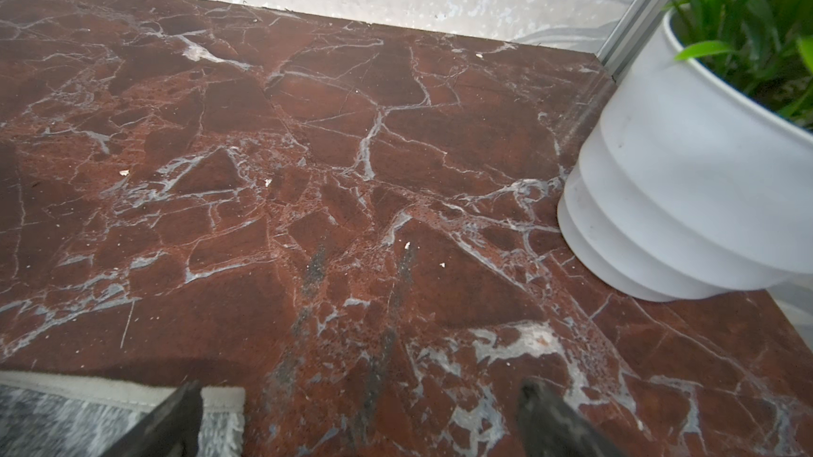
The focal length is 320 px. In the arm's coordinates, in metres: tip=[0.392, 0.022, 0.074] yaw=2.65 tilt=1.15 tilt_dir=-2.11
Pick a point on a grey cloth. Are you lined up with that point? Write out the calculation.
Grey cloth: pixel (12, 432)
Spot straight below the gripper: (346, 429)
Gap right in the image ~ -0.131 m
Gap up in the image ~ -0.005 m
Image right, in the arm's axes = (cos(yaw), sin(yaw)) = (cos(2.65), sin(2.65)) = (-0.882, 0.472)
Image up, in the arm's axes = (-sin(yaw), cos(yaw)) = (-0.472, -0.882)
Move = gap right * image right + gap up * image up = -0.131 * (-0.882, 0.472) + (-0.005) * (-0.472, -0.882) = (0.118, -0.057) m
New position = tip + move = (0.392, 0.022) + (0.118, -0.057) = (0.510, -0.035) m
Distance to move = sqrt(0.118**2 + (-0.057)**2) = 0.131 m
Lined up (within 0.02 m)? 0.131 >= 0.02, so no
